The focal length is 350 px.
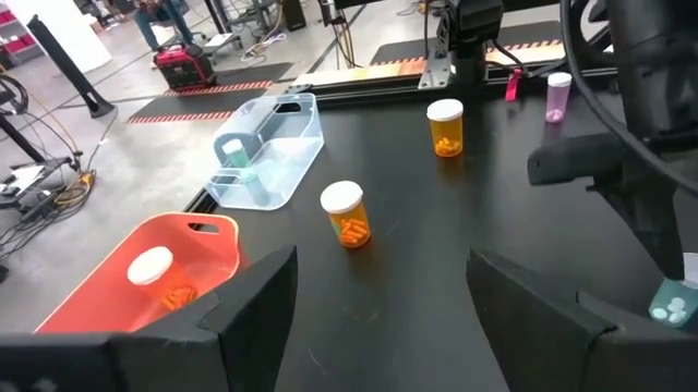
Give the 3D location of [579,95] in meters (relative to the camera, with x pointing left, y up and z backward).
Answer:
(-0.339, 0.155, -0.521)

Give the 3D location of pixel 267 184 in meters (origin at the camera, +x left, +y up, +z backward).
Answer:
(0.122, 0.021, -0.511)

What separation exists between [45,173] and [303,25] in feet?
10.000

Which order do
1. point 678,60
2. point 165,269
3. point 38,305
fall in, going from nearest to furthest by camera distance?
point 678,60
point 165,269
point 38,305

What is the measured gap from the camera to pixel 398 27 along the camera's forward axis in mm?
3469

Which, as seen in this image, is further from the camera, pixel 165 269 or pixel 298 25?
pixel 298 25

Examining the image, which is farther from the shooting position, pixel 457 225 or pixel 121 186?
pixel 121 186

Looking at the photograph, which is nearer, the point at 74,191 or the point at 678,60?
the point at 678,60

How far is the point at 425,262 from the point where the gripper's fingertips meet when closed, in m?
0.272

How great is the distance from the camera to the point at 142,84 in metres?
3.984

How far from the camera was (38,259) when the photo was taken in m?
2.014

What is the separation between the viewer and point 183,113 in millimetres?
3128

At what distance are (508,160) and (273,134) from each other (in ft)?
1.306

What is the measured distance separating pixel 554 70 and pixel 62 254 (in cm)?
249.4

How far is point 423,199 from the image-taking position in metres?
0.440

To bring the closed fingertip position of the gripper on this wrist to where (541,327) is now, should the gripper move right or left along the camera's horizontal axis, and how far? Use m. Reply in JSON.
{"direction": "right", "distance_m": 0.029}

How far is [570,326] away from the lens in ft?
0.207

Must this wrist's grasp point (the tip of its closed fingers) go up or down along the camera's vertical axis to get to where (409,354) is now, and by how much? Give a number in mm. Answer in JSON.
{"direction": "down", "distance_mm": 114}

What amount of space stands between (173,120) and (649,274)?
11.167 feet

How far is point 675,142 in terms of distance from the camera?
0.726ft

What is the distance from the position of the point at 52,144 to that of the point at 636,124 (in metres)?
4.187

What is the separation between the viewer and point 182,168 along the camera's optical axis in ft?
7.850

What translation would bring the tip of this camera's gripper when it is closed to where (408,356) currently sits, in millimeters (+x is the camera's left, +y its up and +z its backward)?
(-38, -116, -191)

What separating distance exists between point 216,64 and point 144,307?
4.111m

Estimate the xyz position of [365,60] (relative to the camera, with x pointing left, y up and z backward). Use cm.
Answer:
(-11.7, 119.0, -301.7)

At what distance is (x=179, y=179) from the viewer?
7.492 feet

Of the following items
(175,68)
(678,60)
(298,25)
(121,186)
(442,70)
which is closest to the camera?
(678,60)
